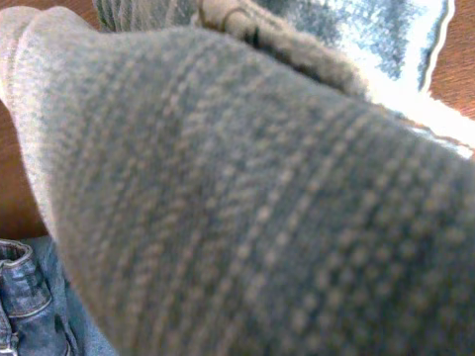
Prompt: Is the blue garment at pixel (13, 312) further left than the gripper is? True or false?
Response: True

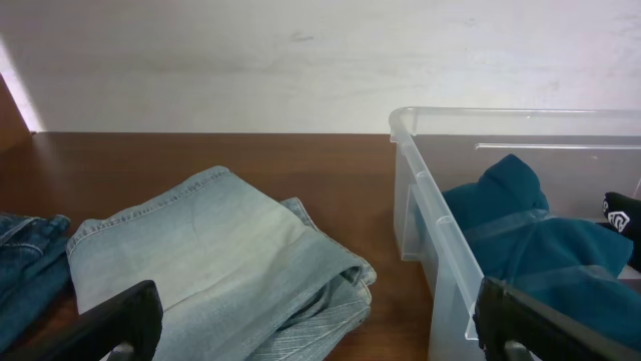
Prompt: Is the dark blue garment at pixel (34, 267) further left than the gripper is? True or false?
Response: True

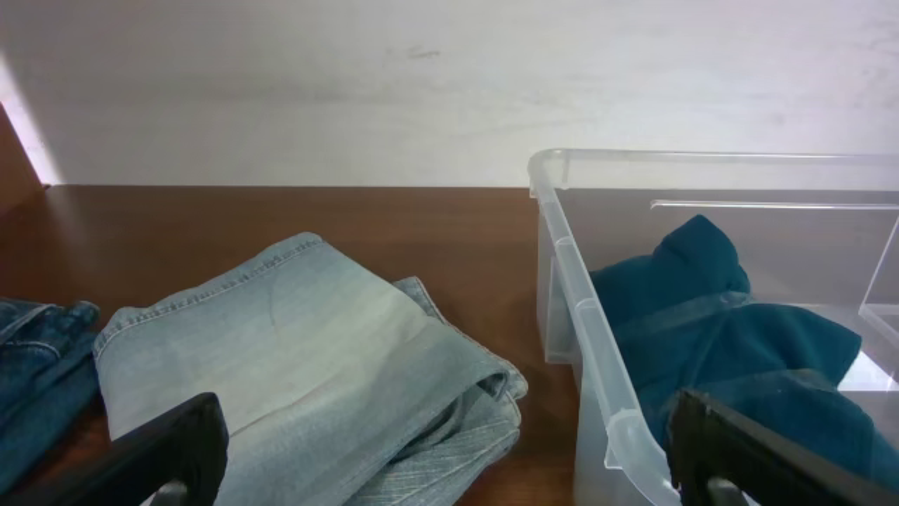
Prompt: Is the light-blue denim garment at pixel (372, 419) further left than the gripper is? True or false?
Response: True

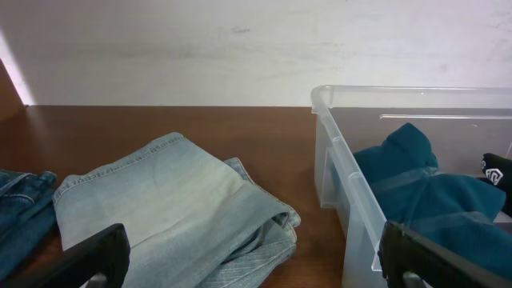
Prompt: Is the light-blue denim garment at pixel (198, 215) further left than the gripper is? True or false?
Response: True

